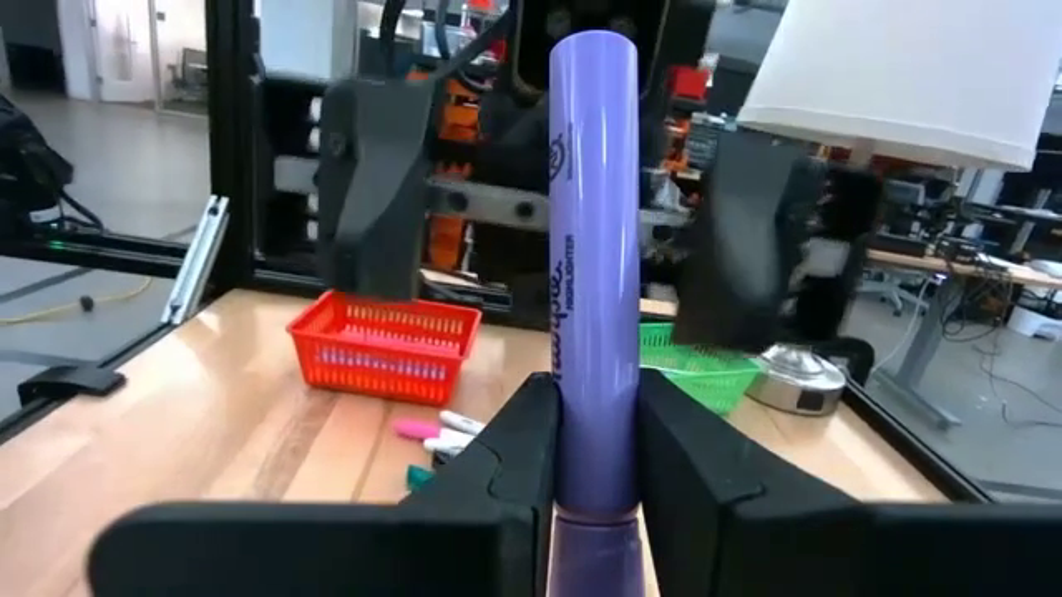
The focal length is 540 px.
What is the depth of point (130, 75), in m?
4.796
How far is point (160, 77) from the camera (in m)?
4.833
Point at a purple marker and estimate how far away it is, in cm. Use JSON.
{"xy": [593, 249], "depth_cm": 9.3}
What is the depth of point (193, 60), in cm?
486.2
